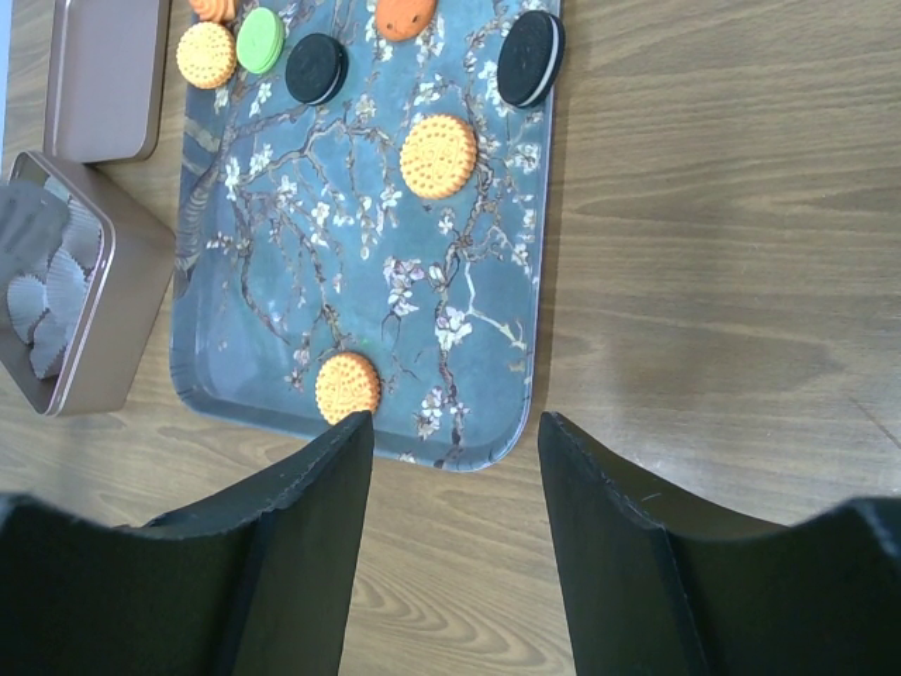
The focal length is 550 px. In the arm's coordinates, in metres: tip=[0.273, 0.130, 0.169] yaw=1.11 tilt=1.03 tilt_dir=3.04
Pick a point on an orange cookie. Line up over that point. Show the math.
Orange cookie: pixel (439, 147)
Spot straight below the gripper: (607, 386)
Offset right in the picture ≈ -0.086 m
Offset up in the picture ≈ 0.136 m
Picture right, in the arm's axes = (cos(yaw), sin(yaw)) = (cos(1.11), sin(1.11)) = (0.445, 0.896)
Picture up, in the arm's axes = (-sin(yaw), cos(yaw)) = (-0.896, 0.445)
Move = offset right × picture right + offset up × picture up = -0.086 × (0.445, 0.896) + 0.136 × (-0.896, 0.445) = (-0.160, -0.017) m
Goal = tip + move = (0.273, 0.130) + (-0.160, -0.017) = (0.113, 0.113) m
Length of the move = √((-0.160)² + (-0.017)²) = 0.161 m
Lined up to begin with (within 0.02 m)? 0.161 ≥ 0.02, so no
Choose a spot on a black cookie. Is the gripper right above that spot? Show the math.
Black cookie: pixel (532, 48)
Spot straight below the gripper: (607, 386)
Offset right in the picture ≈ -0.025 m
Offset up in the picture ≈ 0.170 m
Picture right, in the arm's axes = (cos(yaw), sin(yaw)) = (cos(1.11), sin(1.11)) = (0.445, 0.896)
Picture up, in the arm's axes = (-sin(yaw), cos(yaw)) = (-0.896, 0.445)
Move = offset right × picture right + offset up × picture up = -0.025 × (0.445, 0.896) + 0.170 × (-0.896, 0.445) = (-0.163, 0.053) m
Goal = tip + move = (0.273, 0.130) + (-0.163, 0.053) = (0.110, 0.183) m
Length of the move = √((-0.163)² + 0.053²) = 0.171 m
Lined up (within 0.02 m)? 0.171 ≥ 0.02, so no
